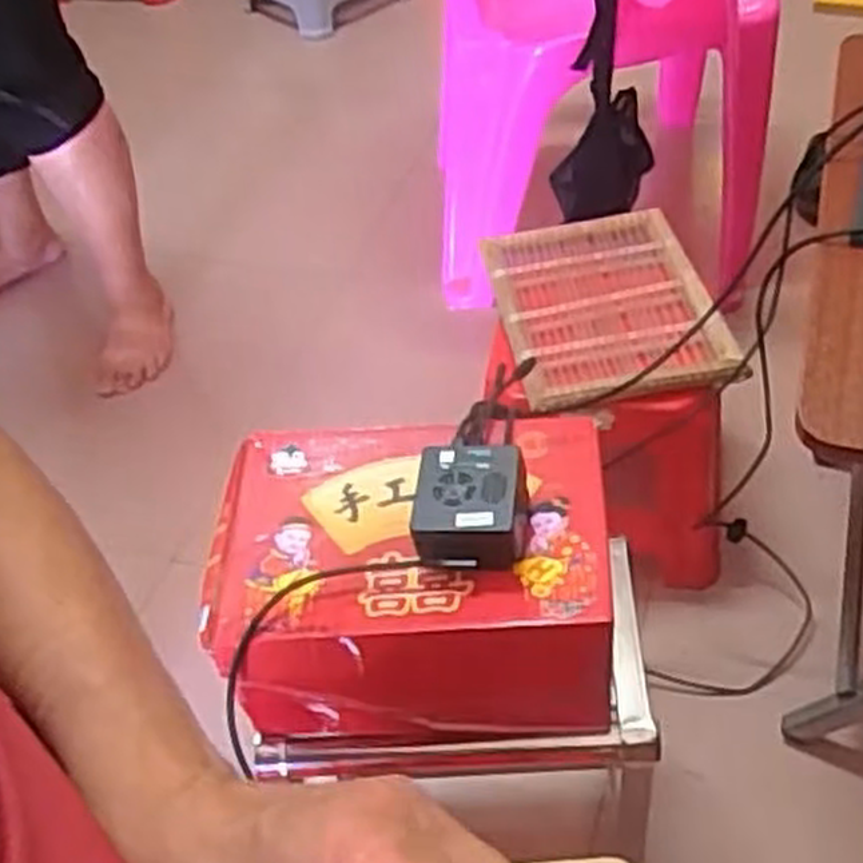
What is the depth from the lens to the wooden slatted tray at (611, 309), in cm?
118.0
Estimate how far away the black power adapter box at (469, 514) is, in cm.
75.1
